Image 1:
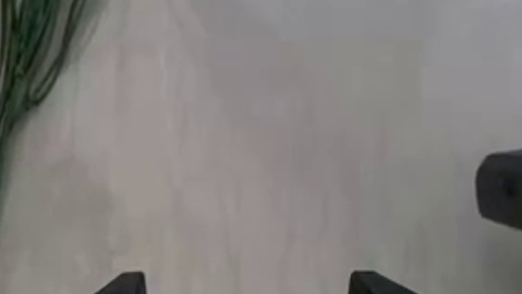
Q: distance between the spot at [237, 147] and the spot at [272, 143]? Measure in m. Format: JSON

{"answer_m": 0.015}

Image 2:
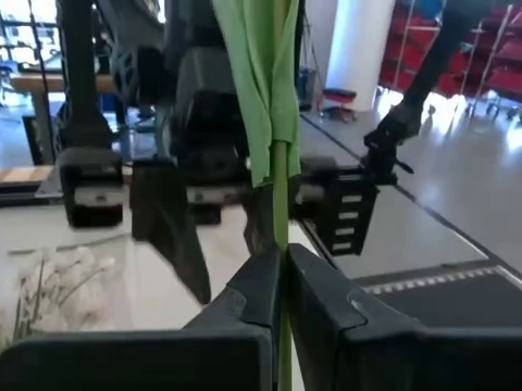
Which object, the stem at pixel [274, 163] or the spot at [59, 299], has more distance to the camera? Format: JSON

{"answer": "spot at [59, 299]"}

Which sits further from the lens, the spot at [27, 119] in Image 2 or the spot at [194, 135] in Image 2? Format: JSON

{"answer": "spot at [27, 119] in Image 2"}

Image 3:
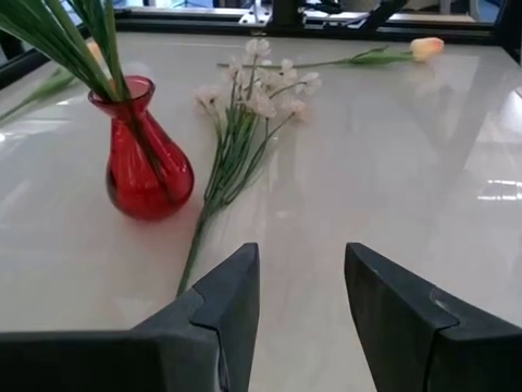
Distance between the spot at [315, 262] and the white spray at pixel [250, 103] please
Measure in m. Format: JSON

{"answer_m": 0.194}

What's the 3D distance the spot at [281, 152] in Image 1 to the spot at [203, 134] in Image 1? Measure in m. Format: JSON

{"answer_m": 0.035}

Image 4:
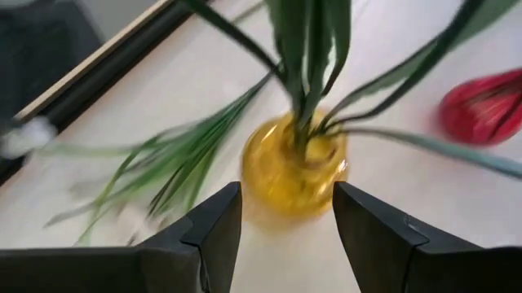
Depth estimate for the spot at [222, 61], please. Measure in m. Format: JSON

{"answer_m": 0.290}

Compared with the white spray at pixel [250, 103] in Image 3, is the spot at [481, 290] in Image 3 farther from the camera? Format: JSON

{"answer": false}

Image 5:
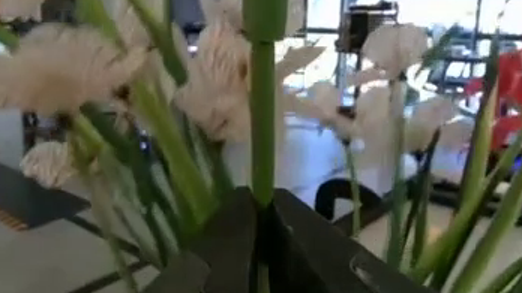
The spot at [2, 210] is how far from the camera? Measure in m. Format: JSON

{"answer_m": 2.788}

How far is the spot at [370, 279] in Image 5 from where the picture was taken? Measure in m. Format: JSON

{"answer_m": 0.068}

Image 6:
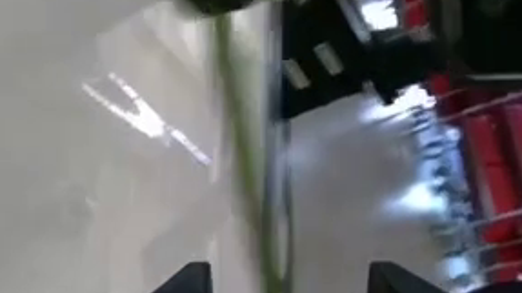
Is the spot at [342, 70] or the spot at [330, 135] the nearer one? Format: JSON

{"answer": "spot at [342, 70]"}

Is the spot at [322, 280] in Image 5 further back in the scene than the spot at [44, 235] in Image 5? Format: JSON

{"answer": false}

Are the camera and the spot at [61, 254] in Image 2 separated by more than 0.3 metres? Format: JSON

{"answer": true}

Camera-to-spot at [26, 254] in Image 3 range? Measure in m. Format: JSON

{"answer_m": 0.266}

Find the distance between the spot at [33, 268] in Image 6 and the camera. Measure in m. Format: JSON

{"answer_m": 0.174}

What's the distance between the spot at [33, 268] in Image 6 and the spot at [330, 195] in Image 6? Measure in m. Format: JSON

{"answer_m": 3.045}

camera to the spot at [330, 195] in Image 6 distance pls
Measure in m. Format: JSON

{"answer_m": 3.179}

